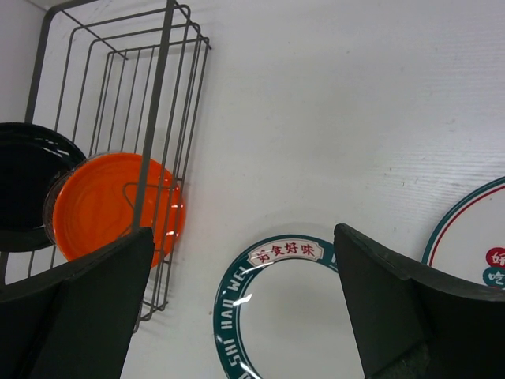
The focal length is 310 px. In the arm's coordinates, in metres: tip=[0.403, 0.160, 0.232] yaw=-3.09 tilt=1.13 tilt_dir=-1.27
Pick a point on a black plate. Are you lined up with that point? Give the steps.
Black plate: at (37, 155)
Going straight down, the gripper lands at: (341, 242)
Error right in the picture: about -0.318 m
Error up in the picture: about 0.107 m
Picture right, in the arm's axes = (cos(yaw), sin(yaw)) = (cos(-3.09), sin(-3.09)) = (-0.999, -0.052)
Picture up, in the arm's axes = (-sin(yaw), cos(yaw)) = (0.052, -0.999)
Move = error right * picture right + error up * picture up = -0.318 * (-0.999, -0.052) + 0.107 * (0.052, -0.999) = (0.323, -0.090) m
Goal = tip + move = (0.403, 0.160) + (0.323, -0.090) = (0.726, 0.070) m
Distance to move = sqrt(0.323^2 + (-0.090)^2) = 0.335 m
Lined up (within 0.02 m)? 0.335 >= 0.02, so no
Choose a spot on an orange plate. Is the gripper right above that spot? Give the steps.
Orange plate: at (95, 201)
Going straight down, the gripper lands at: (341, 242)
Error right in the picture: about -0.242 m
Error up in the picture: about 0.049 m
Picture right, in the arm's axes = (cos(yaw), sin(yaw)) = (cos(-3.09), sin(-3.09)) = (-0.999, -0.052)
Picture up, in the arm's axes = (-sin(yaw), cos(yaw)) = (0.052, -0.999)
Move = error right * picture right + error up * picture up = -0.242 * (-0.999, -0.052) + 0.049 * (0.052, -0.999) = (0.244, -0.036) m
Goal = tip + move = (0.403, 0.160) + (0.244, -0.036) = (0.647, 0.124) m
Distance to move = sqrt(0.244^2 + (-0.036)^2) = 0.247 m
Lined up (within 0.02 m)? 0.247 >= 0.02, so no
